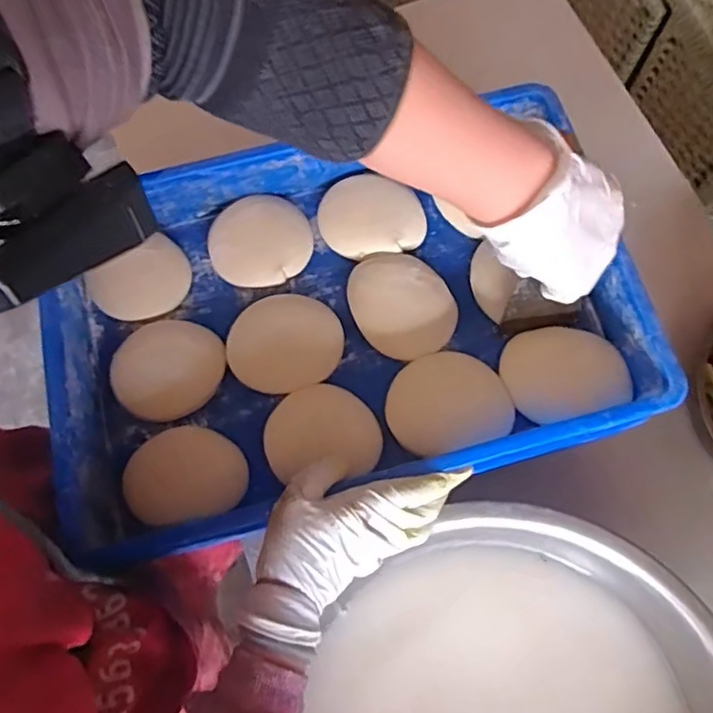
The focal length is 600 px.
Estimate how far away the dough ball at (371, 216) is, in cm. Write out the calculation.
Edge pixels: (317, 216), (426, 216)
Real size: about 10.1 cm
Apparent size = 426 - 317 = 109 px
Distance = focal length * real size / apparent size = 600 * 10.1 / 109 = 55.6 cm
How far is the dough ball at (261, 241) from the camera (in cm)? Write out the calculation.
Edge pixels: (207, 241), (313, 241)
Real size: about 9.8 cm
Apparent size = 313 - 207 = 106 px
Distance = focal length * real size / apparent size = 600 * 9.8 / 106 = 55.5 cm
